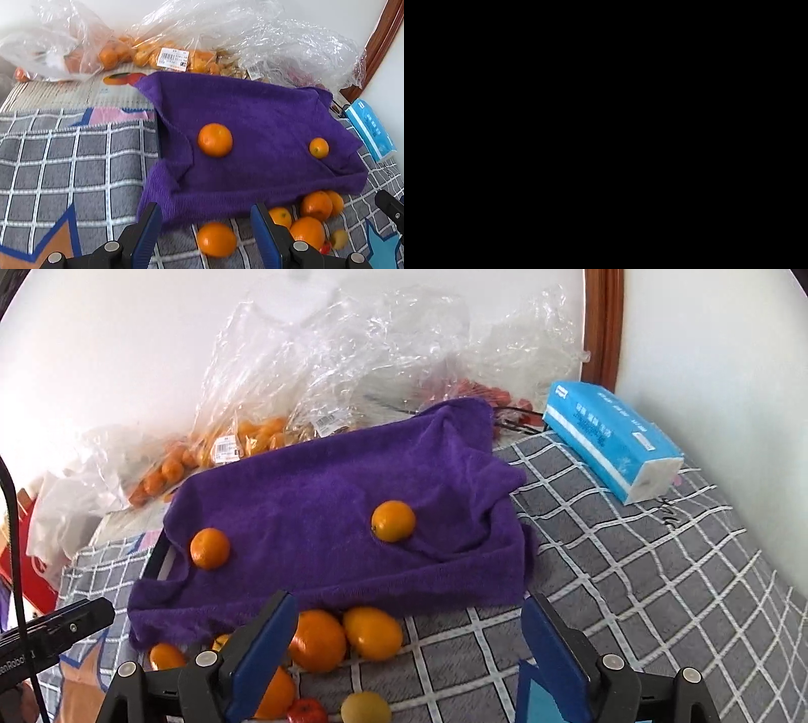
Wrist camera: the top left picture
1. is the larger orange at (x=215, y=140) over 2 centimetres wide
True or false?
true
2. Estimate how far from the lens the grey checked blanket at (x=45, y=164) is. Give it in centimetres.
About 18.1 centimetres.
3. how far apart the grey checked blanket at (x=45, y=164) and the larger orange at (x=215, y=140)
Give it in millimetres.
They're about 203 millimetres apart.
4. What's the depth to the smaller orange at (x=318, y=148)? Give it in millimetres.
Around 280 millimetres.
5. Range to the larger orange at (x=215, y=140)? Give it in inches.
Its depth is about 8.9 inches.
